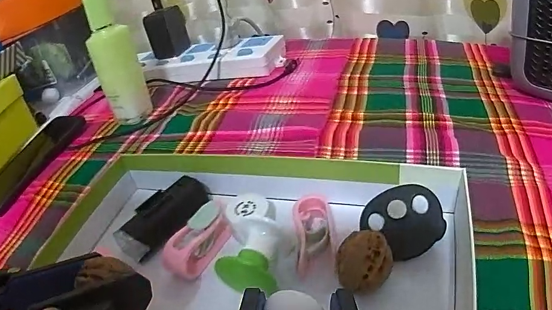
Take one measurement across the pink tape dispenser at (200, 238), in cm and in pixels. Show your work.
True size ≈ 4.6 cm
Opposite edges: (172, 272), (223, 211)
Apparent size = √((223 - 172)² + (272 - 211)²) = 80 px
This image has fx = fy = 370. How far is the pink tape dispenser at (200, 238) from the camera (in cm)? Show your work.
Distance = focal length × true size / apparent size = 370 × 4.6 / 80 = 21.3 cm
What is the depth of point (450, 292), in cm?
17.4
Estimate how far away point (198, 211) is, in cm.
21.8
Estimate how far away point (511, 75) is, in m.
0.31
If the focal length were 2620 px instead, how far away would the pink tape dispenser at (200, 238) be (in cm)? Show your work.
Distance = focal length × true size / apparent size = 2620 × 4.6 / 80 = 150.6 cm
